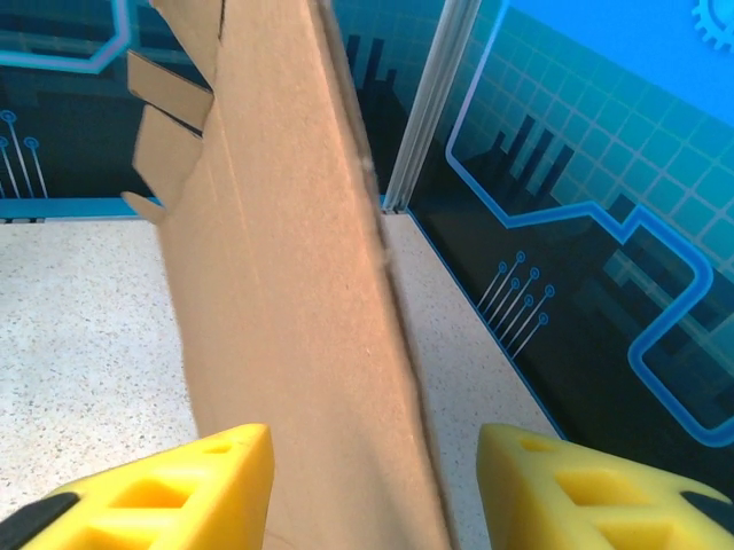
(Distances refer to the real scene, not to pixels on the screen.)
The Euclidean distance from the spot at (682, 324) to the spot at (499, 366) measures 25.8 cm.
Of the spot at (600, 248) and the spot at (415, 314), nearest the camera position is the spot at (600, 248).
In camera coordinates, the spot at (499, 366) has a depth of 67.9 cm.
Comparing the spot at (682, 324) with the spot at (117, 317), the nearer to the camera is the spot at (682, 324).
